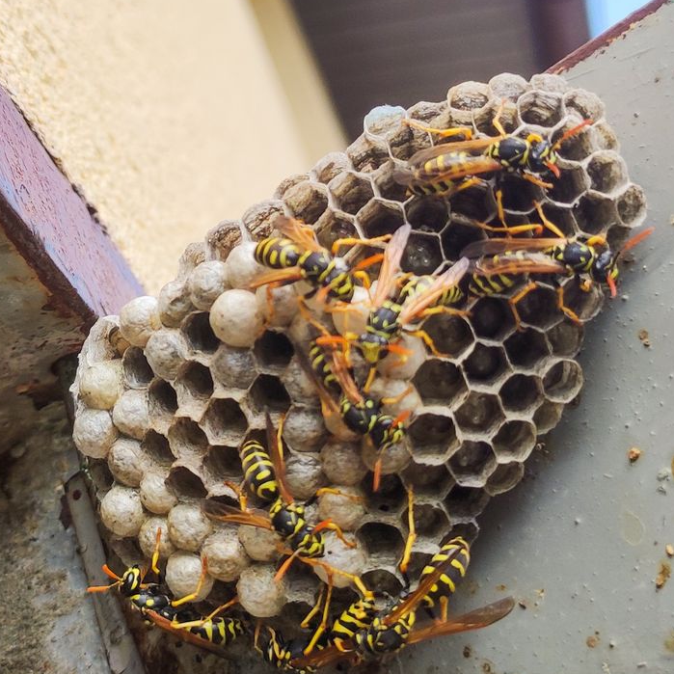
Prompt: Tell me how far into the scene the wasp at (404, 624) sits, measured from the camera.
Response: roughly 12.2 cm

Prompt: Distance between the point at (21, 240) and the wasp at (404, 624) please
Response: roughly 5.4 cm

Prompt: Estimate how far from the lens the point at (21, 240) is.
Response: roughly 13.1 cm

